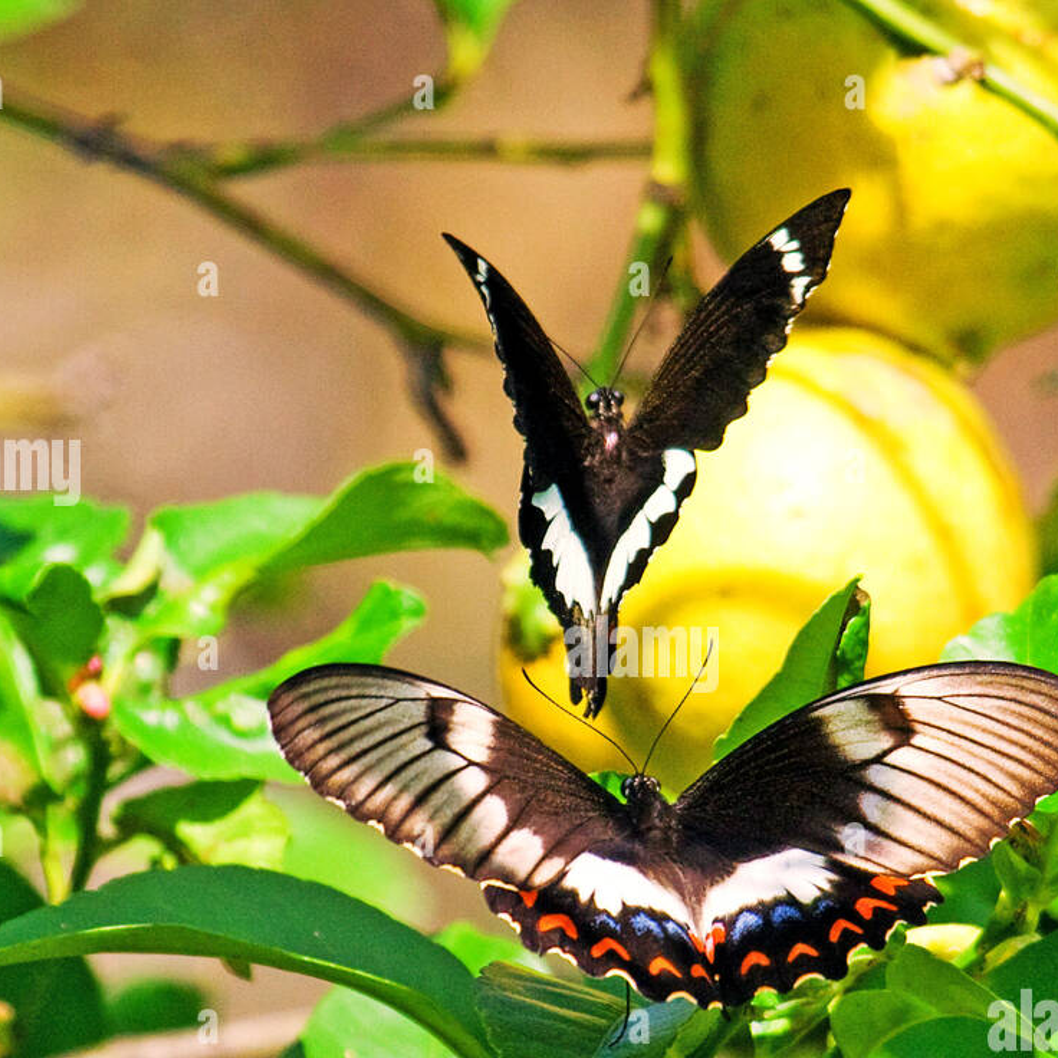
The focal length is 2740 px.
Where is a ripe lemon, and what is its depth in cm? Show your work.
Location: (795, 546)
Edges: (536, 732), (985, 419)
Apparent size = √((985 - 536)² + (732 - 419)²) = 547 px
Actual size ≈ 7.8 cm
Distance = focal length × actual size / apparent size = 2740 × 7.8 / 547 = 39.1 cm
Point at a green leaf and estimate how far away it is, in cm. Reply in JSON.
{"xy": [256, 940], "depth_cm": 33.4}
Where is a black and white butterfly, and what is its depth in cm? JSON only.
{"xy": [723, 835], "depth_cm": 37.4}
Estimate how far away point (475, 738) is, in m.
0.361
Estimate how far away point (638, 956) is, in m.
0.332
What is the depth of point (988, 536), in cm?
39.8
